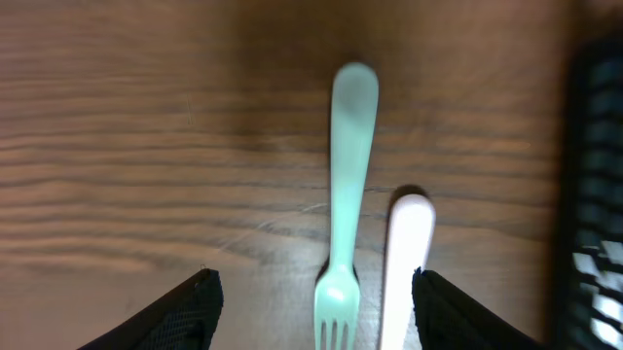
Relative to the jaws, the side-to-side position of the green handle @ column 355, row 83 is 2 cm right.
Aligning the fingers with the green handle, as seen in the wrist camera, takes a vertical move of 4 cm up.
